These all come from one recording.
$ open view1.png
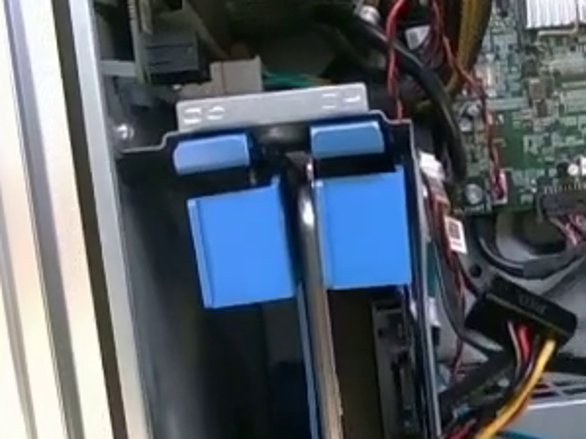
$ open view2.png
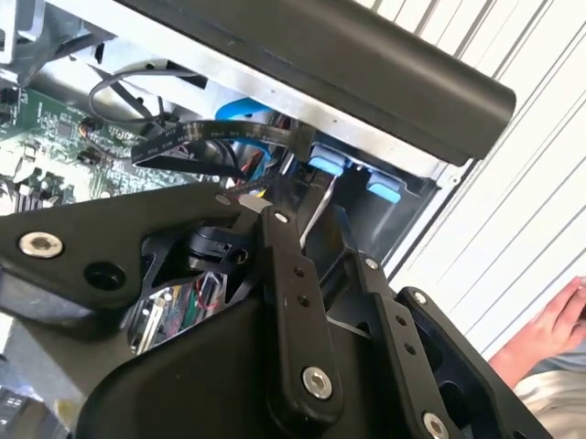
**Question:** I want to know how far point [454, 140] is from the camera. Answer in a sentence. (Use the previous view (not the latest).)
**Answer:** Point [454, 140] is at a depth of 25 cm.

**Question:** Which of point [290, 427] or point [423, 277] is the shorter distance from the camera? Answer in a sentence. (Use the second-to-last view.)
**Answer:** Point [290, 427] and point [423, 277] differ in depth, and the closer of them is point [423, 277].

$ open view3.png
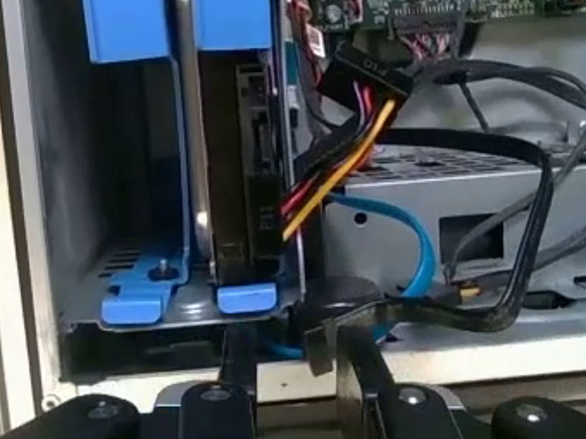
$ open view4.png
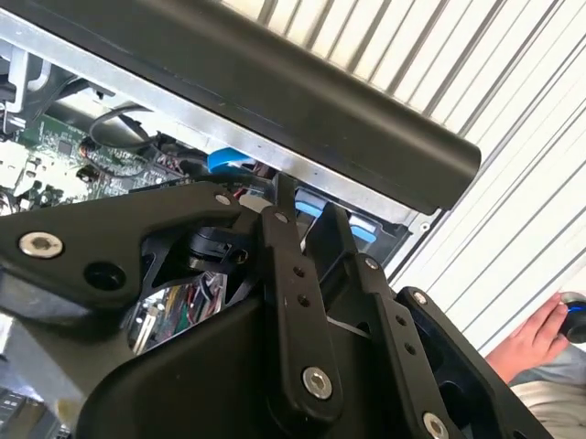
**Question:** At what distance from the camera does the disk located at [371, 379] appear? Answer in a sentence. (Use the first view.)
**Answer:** Measured from the camera, the disk located at [371, 379] is 19 cm away.

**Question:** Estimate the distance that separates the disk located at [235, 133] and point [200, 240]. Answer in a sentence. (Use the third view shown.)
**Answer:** Measured point to point, the disk located at [235, 133] and point [200, 240] are 3 cm apart.

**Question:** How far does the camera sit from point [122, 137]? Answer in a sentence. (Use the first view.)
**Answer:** The estimated depth of point [122, 137] from the camera is 18 cm.

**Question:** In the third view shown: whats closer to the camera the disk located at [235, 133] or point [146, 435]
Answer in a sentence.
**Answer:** Between point [146, 435] and the disk located at [235, 133], the nearer to the camera turns out to be point [146, 435].

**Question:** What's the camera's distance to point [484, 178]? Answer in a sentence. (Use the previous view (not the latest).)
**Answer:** The z-distance from the camera to point [484, 178] is 25 cm.

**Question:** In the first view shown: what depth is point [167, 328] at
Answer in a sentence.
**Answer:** Measured from the camera, point [167, 328] is 21 cm away.

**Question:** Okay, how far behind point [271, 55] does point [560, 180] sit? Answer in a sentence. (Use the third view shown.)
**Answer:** The extra depth of point [560, 180] over point [271, 55] is 7 cm.

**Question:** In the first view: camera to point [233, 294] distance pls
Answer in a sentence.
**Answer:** From the look of it, point [233, 294] is 18 cm from the camera.

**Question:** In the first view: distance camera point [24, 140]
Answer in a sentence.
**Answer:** Seen from the camera, point [24, 140] lies at a depth of 36 cm.

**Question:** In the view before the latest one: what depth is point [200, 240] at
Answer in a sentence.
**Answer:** From the lens, point [200, 240] is about 20 cm away.

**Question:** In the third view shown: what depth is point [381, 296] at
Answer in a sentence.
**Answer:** Looking through the camera, point [381, 296] is about 19 cm away.

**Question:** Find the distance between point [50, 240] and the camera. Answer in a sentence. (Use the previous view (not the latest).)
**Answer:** Seen from the camera, point [50, 240] lies at a depth of 19 cm.

